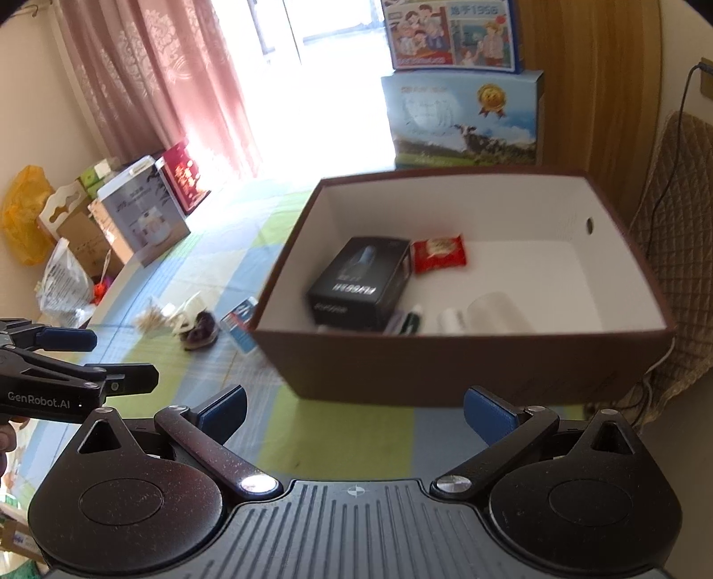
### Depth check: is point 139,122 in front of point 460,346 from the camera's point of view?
No

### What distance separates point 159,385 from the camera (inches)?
Roughly 15.3 in

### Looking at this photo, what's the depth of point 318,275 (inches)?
Roughly 15.7 in

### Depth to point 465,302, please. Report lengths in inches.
Roughly 14.7 in

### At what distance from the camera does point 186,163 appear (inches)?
Roughly 26.1 in

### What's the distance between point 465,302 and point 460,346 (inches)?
Roughly 6.8 in

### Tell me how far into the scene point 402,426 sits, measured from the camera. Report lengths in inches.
Roughly 11.7 in

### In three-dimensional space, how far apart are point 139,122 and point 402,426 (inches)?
Roughly 79.8 in

